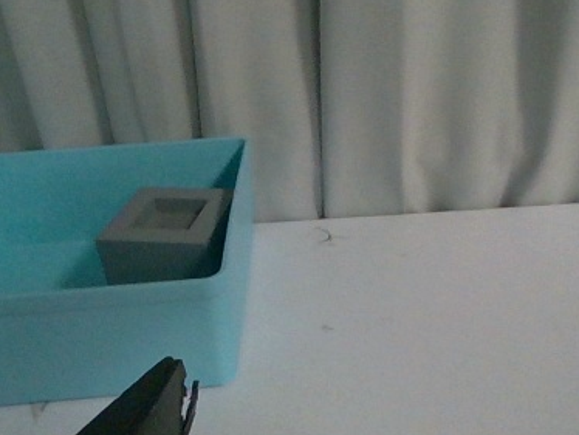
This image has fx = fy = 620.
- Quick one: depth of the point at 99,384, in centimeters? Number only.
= 45.9
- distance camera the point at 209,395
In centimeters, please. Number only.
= 46.0
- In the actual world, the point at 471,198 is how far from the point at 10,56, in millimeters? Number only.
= 468
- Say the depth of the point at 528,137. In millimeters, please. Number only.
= 611
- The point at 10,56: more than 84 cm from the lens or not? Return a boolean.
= False
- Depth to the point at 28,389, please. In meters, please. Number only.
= 0.459
